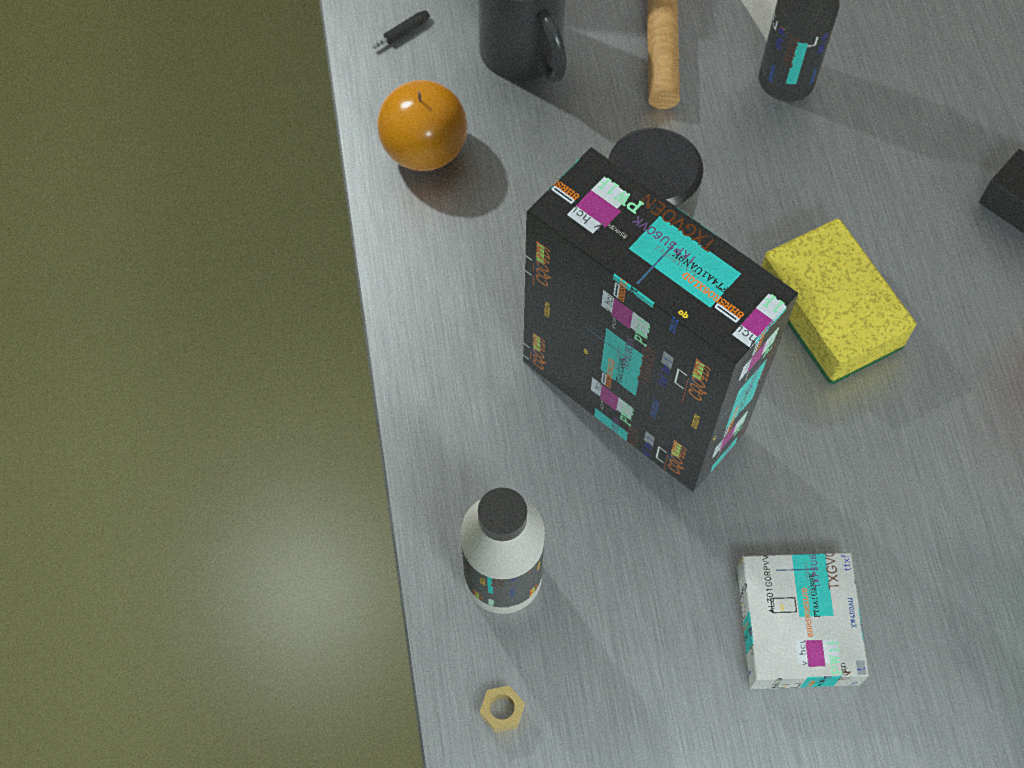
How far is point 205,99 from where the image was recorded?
227.1cm

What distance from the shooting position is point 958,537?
995 millimetres

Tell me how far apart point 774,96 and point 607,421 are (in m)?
0.32

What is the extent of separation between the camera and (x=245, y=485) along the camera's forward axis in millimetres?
1994

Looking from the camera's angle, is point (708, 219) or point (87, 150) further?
point (87, 150)

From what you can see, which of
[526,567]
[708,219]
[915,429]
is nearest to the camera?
[526,567]

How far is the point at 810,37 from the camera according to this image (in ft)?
3.54

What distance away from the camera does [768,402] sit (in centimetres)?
103.8

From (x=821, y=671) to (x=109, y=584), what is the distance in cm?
125.4

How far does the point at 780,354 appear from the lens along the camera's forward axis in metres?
1.05

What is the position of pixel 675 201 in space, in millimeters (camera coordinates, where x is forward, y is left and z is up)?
(970, -111, 123)

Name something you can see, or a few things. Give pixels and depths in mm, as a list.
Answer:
- nut (496, 696): 936 mm
- box (648, 317): 854 mm

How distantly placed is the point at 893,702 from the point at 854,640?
52mm

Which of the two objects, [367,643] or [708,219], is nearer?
[708,219]

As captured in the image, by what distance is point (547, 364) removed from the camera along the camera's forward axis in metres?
1.02

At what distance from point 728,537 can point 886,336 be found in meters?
0.18

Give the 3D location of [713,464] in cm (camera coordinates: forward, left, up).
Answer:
(100.1, -14.1, -5.6)

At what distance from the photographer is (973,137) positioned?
113.6 centimetres
